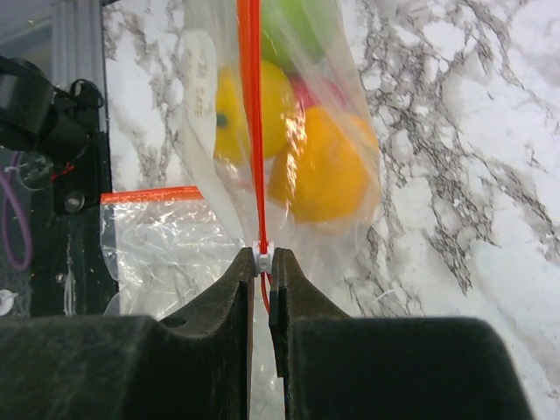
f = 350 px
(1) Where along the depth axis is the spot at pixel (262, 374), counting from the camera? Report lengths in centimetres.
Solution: 11.1 centimetres.
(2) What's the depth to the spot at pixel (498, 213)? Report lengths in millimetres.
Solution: 340 millimetres.
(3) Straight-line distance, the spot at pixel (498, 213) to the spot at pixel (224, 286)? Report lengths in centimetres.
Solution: 33.5 centimetres.
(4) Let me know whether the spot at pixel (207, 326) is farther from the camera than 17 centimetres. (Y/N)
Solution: N.
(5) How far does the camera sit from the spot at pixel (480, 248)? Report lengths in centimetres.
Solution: 33.6 centimetres.
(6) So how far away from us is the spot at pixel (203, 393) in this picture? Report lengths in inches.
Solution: 1.9 inches.
